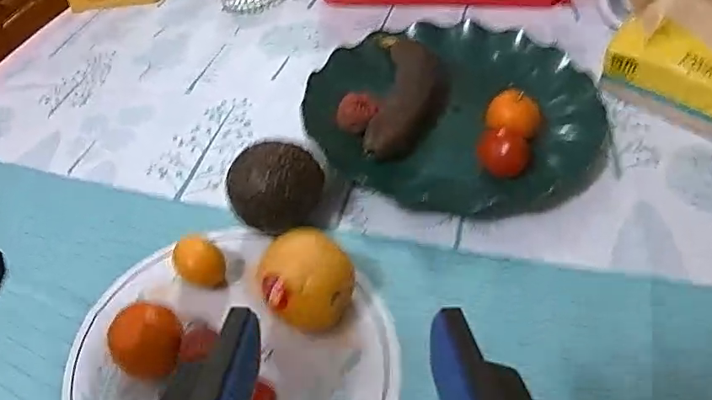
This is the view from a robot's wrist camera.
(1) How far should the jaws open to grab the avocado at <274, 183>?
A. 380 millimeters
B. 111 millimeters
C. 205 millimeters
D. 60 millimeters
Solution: D
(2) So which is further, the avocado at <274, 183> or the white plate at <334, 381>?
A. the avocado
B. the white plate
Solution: A
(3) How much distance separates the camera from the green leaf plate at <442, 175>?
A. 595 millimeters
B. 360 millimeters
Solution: B
